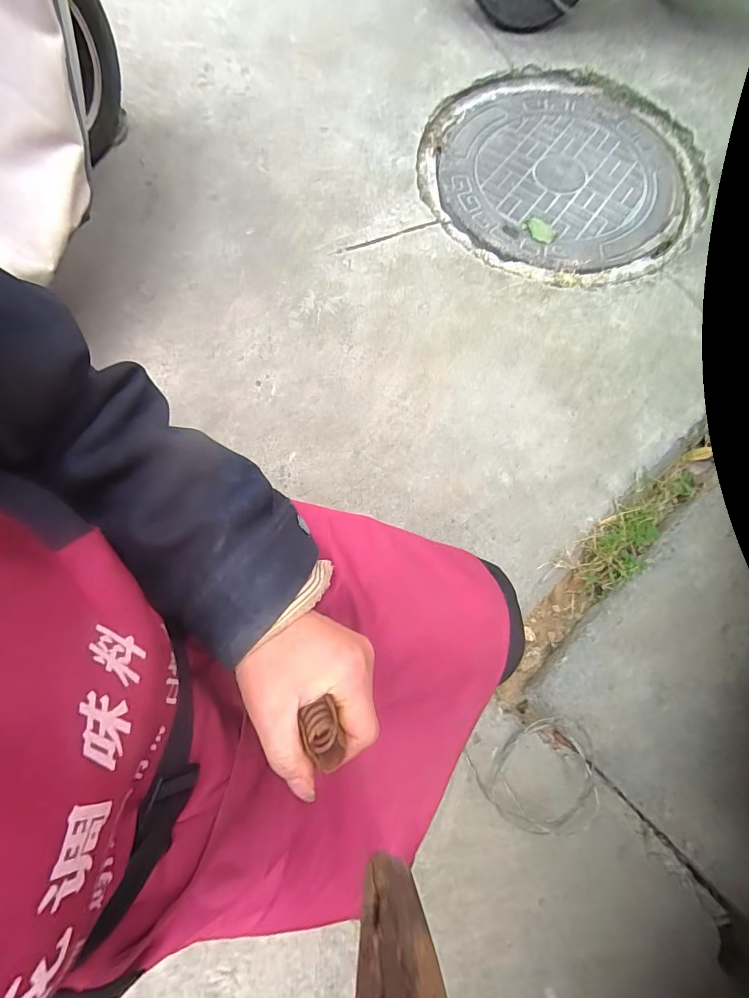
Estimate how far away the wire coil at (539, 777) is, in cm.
64.9
